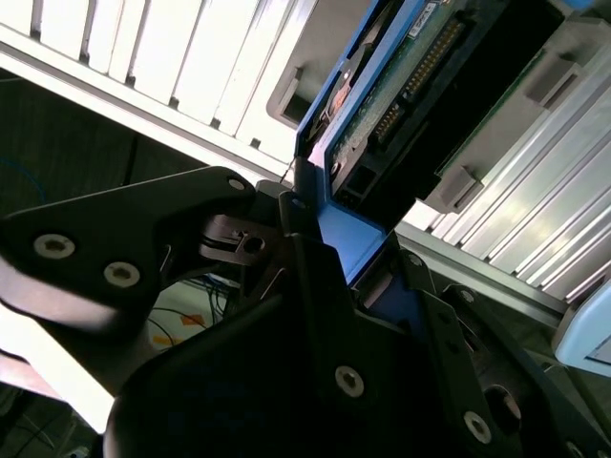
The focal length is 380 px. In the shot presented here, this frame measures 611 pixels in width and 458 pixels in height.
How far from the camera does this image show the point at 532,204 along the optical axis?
37.1 centimetres

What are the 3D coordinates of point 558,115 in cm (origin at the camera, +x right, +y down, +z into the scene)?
(22.0, -9.6, 32.4)

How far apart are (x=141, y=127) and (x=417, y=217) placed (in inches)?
11.02

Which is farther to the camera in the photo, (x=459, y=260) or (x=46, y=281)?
(x=459, y=260)

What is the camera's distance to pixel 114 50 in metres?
0.31

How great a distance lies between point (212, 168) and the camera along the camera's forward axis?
0.11 meters

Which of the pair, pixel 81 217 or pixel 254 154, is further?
pixel 254 154

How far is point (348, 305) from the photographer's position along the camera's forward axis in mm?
82

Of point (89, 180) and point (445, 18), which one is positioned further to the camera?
point (89, 180)

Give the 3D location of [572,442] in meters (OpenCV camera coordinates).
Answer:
(0.057, 0.046, 0.079)

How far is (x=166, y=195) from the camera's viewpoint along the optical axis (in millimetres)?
91

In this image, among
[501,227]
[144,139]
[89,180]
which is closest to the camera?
[501,227]

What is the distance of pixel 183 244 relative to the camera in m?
0.10

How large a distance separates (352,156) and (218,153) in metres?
0.26

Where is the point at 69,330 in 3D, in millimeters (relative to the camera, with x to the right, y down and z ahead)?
(-41, 18, 65)

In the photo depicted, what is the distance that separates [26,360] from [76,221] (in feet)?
0.10

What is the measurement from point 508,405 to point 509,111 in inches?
11.64

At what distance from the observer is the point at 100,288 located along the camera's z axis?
63 mm

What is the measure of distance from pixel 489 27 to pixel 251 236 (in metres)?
0.08

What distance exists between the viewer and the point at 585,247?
0.40m

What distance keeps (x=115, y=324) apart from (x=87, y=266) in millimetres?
11

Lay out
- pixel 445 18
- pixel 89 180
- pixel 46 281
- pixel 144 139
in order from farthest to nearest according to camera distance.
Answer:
pixel 89 180 → pixel 144 139 → pixel 445 18 → pixel 46 281

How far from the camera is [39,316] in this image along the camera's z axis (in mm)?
65
